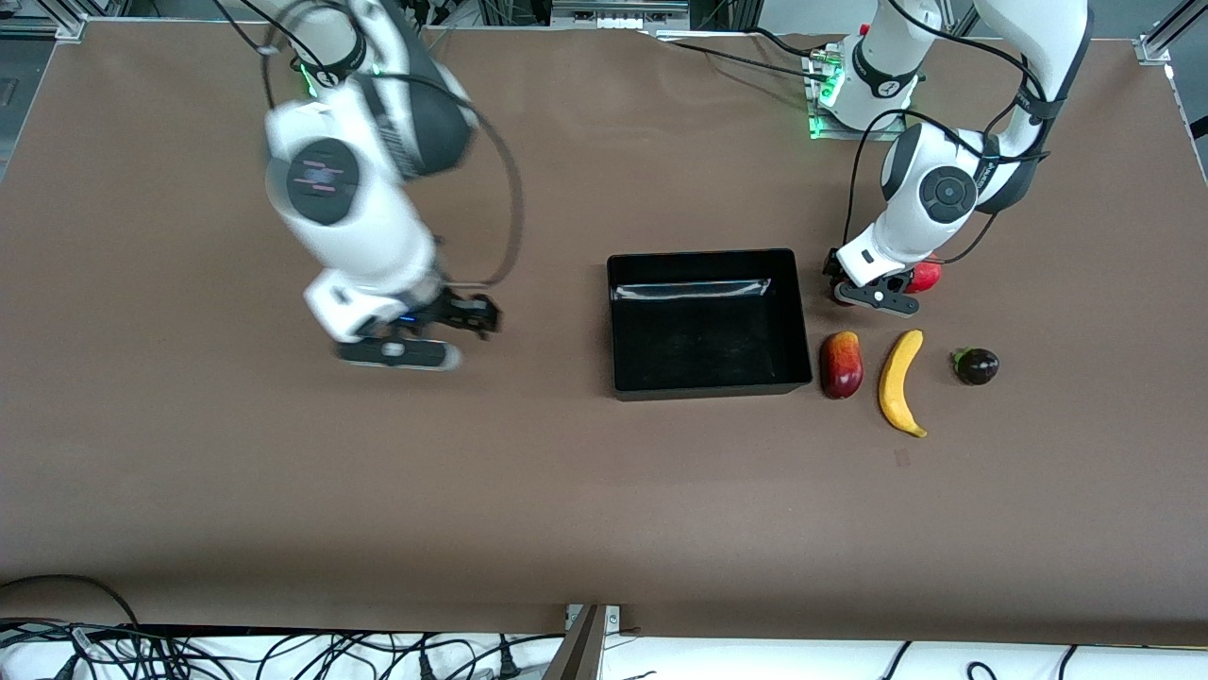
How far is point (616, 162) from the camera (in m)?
1.22
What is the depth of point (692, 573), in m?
0.99
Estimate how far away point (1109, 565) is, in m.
0.99
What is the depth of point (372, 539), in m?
1.00
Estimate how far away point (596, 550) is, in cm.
99.4
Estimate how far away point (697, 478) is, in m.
1.03
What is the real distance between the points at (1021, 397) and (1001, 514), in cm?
21.2
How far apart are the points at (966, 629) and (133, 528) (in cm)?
134.4
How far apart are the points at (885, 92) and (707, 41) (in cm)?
38.5
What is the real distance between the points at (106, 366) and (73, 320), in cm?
12.2
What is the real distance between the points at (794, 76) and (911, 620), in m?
1.05
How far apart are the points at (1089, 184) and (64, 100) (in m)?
2.10
